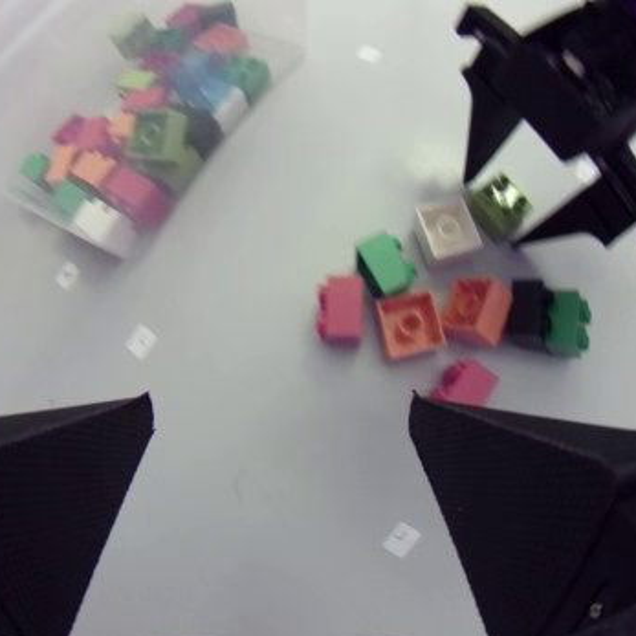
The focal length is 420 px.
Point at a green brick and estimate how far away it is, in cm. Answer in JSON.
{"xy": [389, 274], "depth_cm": 21.1}
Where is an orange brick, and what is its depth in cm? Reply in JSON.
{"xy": [477, 305], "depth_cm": 20.4}
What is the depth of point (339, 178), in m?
0.265
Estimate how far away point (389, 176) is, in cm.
26.0
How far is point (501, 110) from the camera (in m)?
0.178
